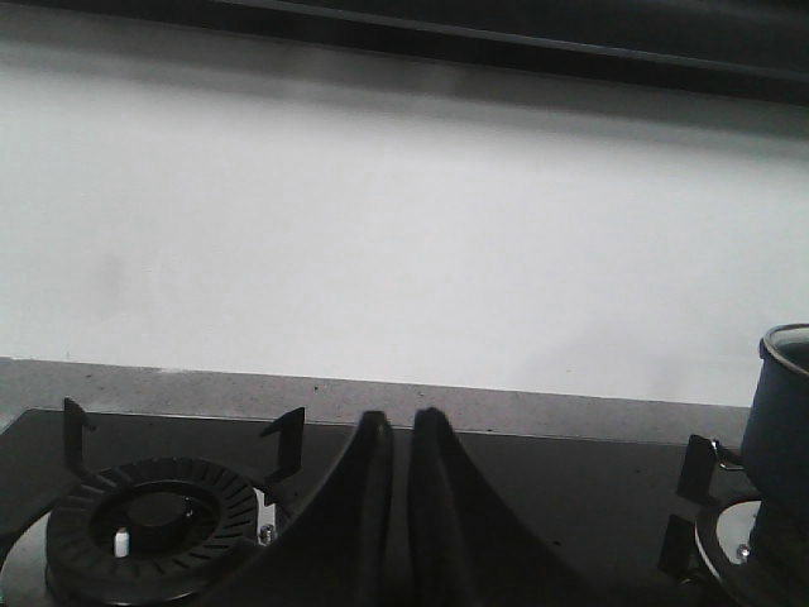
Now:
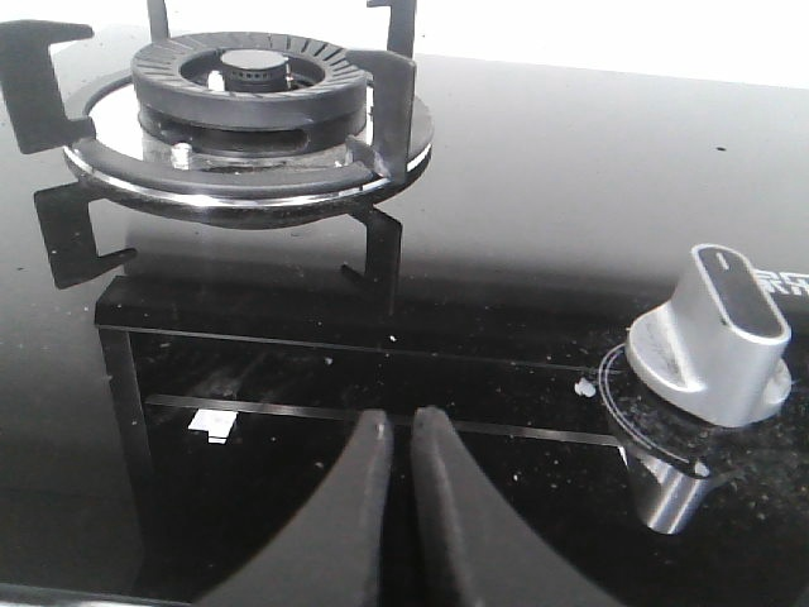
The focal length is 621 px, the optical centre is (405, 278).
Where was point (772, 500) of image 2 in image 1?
out of view
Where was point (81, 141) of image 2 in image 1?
out of view
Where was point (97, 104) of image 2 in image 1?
[9, 555]
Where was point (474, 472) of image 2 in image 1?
on the gripper
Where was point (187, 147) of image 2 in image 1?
out of view
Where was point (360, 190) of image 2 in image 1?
out of view
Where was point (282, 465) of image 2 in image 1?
out of view
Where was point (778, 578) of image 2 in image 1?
out of view
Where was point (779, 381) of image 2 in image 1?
out of view
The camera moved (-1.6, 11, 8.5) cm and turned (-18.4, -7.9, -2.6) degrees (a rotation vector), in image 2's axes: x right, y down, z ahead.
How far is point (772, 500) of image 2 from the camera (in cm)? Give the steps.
In image 1: out of view, so can't triangulate
Depth ≈ 15.6 cm
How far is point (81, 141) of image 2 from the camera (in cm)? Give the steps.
In image 1: out of view, so can't triangulate
Depth ≈ 27.2 cm
